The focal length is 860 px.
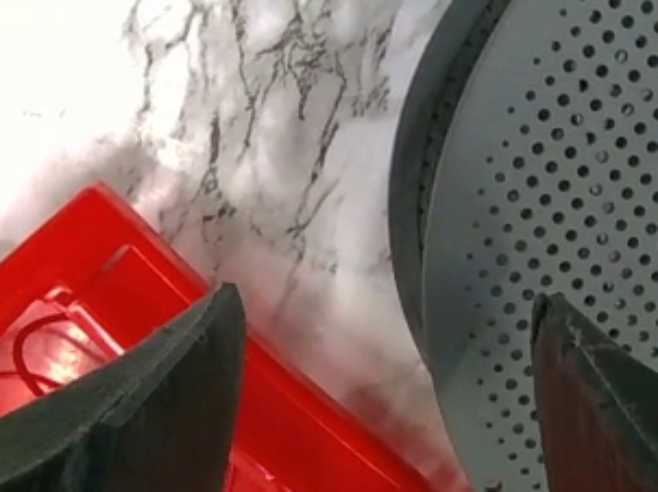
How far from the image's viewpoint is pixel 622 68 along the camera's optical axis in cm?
15.6

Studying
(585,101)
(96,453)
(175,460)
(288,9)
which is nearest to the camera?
(96,453)

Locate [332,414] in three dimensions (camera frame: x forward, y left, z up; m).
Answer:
(0.212, -0.001, -0.041)

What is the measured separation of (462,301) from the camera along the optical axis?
0.551 feet

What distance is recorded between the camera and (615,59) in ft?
0.511

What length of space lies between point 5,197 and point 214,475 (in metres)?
0.122

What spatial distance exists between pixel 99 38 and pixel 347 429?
0.115 metres

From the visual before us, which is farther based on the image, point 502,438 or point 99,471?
point 502,438

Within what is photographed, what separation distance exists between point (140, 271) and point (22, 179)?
0.167 feet

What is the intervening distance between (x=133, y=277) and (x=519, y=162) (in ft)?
0.293

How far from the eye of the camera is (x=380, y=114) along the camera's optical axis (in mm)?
224

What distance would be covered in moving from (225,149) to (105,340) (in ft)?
0.196

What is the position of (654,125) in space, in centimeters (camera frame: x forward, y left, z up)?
(15.9, -6.3, 2.3)

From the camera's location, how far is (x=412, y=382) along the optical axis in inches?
9.64

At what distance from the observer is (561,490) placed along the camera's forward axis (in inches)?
4.89

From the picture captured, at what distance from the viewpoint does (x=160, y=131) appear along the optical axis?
0.223 m

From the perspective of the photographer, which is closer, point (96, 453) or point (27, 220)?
point (96, 453)

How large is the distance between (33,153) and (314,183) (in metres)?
0.071

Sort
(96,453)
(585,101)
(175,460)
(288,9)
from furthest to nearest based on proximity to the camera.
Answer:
(288,9) > (585,101) > (175,460) > (96,453)

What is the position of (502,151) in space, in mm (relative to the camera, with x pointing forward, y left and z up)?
(160, -33, 18)

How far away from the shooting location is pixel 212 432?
5.21 inches

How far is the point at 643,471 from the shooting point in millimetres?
77

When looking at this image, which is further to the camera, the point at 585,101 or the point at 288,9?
the point at 288,9
